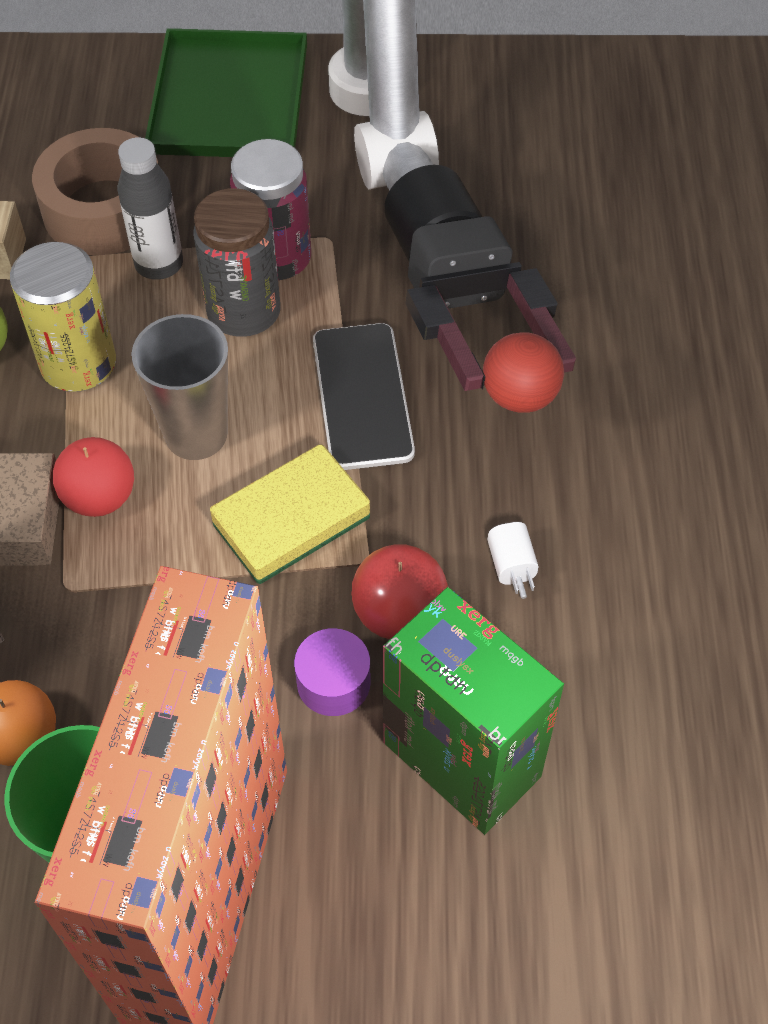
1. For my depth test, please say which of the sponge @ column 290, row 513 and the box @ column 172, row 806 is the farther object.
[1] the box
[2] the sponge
2
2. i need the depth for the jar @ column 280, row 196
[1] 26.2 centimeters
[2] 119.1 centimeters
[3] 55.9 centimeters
2
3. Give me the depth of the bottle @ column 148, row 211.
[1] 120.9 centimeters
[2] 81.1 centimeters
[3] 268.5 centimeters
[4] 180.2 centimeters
1
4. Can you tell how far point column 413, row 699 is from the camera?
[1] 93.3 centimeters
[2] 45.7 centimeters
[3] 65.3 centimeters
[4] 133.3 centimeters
1
